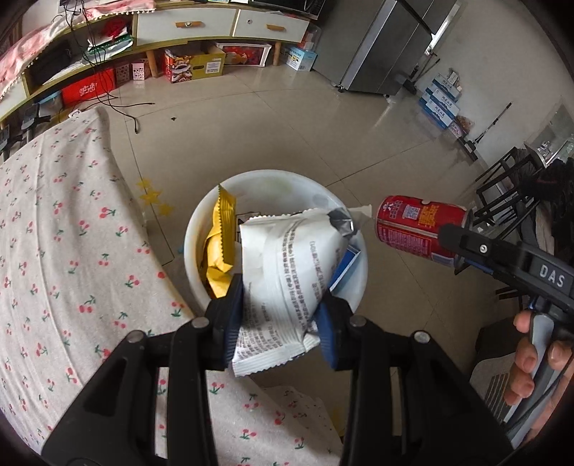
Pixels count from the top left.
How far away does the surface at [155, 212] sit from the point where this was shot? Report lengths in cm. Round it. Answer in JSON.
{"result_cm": 50}
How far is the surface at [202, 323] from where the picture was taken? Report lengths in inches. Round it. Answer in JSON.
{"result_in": 3}
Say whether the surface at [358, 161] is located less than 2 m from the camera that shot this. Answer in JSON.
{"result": true}
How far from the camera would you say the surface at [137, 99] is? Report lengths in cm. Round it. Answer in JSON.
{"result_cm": 69}
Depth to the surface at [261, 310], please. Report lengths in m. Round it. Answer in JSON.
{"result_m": 0.10}
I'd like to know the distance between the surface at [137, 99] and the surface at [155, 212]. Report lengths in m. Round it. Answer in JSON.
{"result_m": 0.61}
